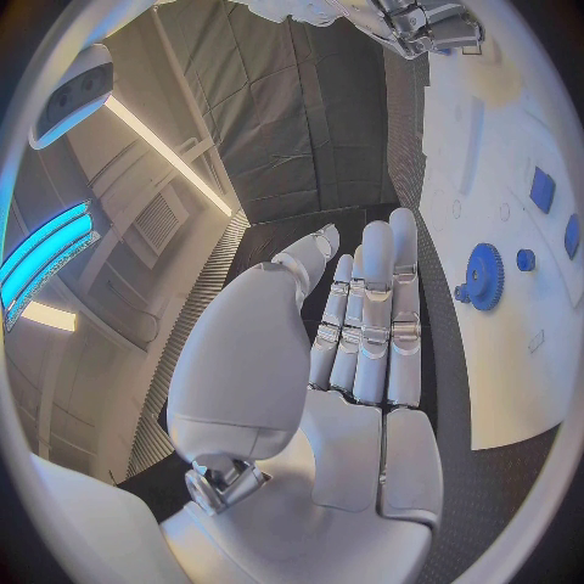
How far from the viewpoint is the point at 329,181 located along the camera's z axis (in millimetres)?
1057

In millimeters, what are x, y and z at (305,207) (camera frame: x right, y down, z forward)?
(88, -549, 1255)

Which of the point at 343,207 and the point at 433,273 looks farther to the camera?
the point at 343,207

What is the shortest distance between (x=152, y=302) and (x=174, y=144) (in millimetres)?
1617

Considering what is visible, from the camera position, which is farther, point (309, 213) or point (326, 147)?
point (309, 213)

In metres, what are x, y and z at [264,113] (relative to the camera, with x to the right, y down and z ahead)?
(-0.194, -0.918, 0.814)

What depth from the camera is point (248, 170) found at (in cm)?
113.4

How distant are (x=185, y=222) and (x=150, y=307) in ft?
2.741

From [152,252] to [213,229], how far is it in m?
0.696

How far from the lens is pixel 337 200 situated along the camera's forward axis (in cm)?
113.5

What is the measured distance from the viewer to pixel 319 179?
3.486 ft

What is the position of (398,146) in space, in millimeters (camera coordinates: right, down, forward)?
(331, -376, 392)

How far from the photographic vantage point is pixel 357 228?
101.4cm

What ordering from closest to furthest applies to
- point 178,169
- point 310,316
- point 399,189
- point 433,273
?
point 433,273 < point 399,189 < point 310,316 < point 178,169

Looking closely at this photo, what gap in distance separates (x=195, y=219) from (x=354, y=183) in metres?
1.734

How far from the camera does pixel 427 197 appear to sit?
0.250 metres

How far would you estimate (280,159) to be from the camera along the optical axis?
1.026 metres

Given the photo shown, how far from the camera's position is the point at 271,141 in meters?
0.941

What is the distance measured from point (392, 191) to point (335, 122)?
20.90 inches

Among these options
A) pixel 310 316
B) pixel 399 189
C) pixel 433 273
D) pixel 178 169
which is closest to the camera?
pixel 433 273

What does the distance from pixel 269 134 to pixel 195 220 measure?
4.183 ft

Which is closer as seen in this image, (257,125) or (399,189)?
(399,189)

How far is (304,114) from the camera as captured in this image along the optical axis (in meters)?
0.780
